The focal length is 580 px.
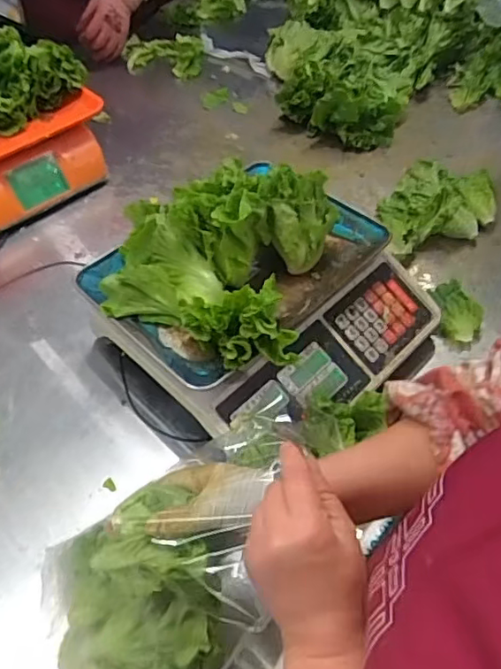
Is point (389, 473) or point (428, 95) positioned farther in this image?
point (428, 95)

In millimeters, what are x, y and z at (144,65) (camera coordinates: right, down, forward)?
(-224, -569, 1192)

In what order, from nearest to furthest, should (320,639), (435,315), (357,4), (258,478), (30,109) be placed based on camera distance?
(320,639) < (258,478) < (435,315) < (30,109) < (357,4)

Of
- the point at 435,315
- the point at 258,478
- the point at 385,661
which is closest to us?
the point at 385,661

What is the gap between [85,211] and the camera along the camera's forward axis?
93.2 centimetres

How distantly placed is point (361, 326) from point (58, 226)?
0.516 metres

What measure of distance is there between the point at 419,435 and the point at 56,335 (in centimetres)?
50.6

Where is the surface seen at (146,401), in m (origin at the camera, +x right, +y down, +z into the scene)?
(-0.126, 0.080, 0.706)

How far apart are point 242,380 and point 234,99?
2.292 ft

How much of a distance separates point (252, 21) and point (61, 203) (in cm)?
70.5

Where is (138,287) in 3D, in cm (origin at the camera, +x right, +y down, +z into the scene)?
(-12.2, -5.2, 62.9)

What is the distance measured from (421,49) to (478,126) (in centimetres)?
19.0

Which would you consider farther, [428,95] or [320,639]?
[428,95]

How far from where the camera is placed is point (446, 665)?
0.797 feet

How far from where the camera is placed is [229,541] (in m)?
0.435

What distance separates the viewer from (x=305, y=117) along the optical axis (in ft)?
3.313

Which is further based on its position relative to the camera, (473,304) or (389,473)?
(473,304)

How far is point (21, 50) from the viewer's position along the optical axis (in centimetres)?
85.7

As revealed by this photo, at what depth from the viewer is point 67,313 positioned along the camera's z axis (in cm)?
77.9

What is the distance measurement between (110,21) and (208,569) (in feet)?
3.538

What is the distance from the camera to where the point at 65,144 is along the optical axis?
899 millimetres

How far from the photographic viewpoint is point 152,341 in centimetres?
61.7

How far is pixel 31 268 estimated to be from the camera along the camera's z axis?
34.67 inches
